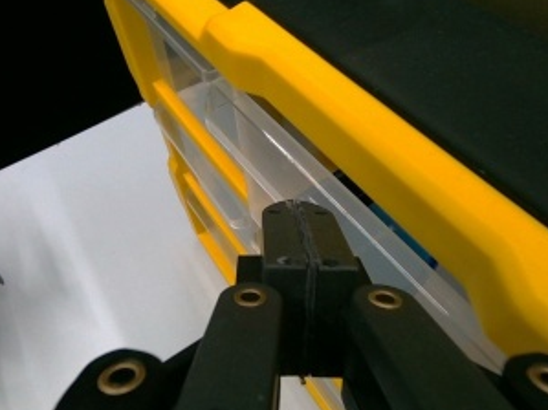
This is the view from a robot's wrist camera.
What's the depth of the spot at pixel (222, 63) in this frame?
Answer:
Looks like 4.9 inches.
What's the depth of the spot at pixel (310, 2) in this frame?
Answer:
Looks like 4.8 inches.
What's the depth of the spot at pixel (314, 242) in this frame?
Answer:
Looks like 3.5 inches.
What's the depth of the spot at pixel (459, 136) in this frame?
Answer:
Looks like 3.4 inches.
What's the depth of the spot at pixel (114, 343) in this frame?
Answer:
Looks like 14.9 inches.
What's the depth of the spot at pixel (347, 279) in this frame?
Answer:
Looks like 3.1 inches.
